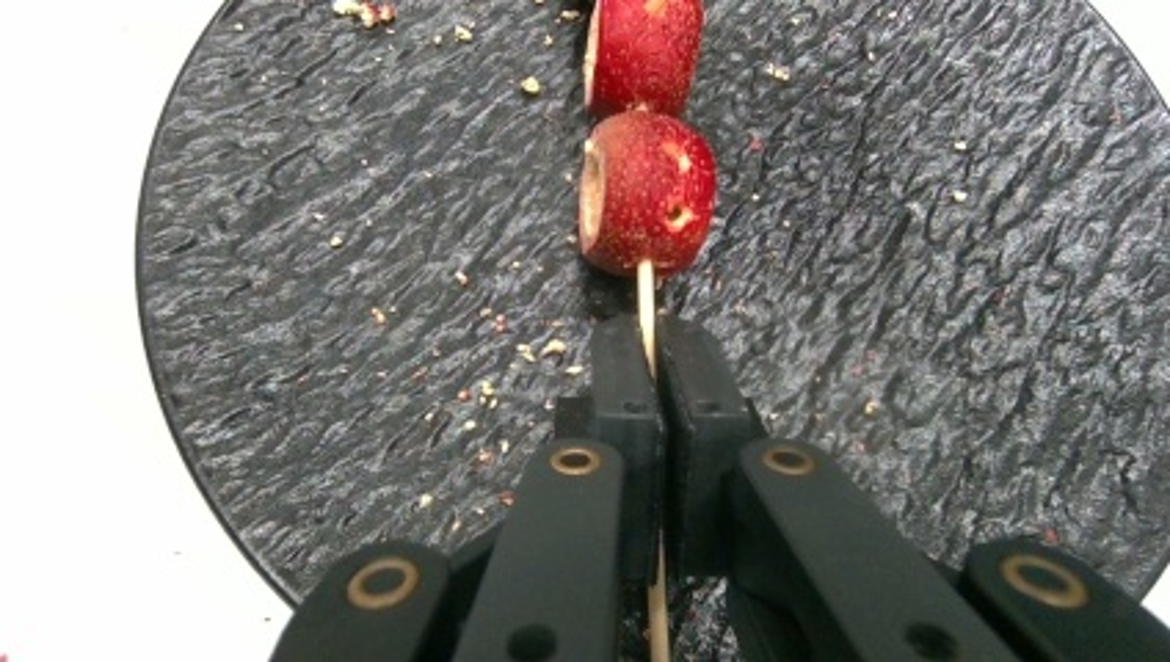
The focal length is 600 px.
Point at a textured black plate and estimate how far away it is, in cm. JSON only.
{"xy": [936, 324], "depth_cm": 12.2}
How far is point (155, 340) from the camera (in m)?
0.10
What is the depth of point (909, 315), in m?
0.12
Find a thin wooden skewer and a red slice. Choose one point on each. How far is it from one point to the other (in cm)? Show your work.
Thin wooden skewer: pixel (655, 599), depth ≈ 8.2 cm
Red slice: pixel (647, 172), depth ≈ 9.4 cm
Gap across the image ≈ 6.2 cm
Depth gap = 9.4 - 8.2 = 1.2 cm
Straight-line distance = sqrt(gap across the image^2 + depth gap^2) = sqrt(6.2^2 + 1.2^2) = 6.3 cm
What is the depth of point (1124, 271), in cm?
11.9
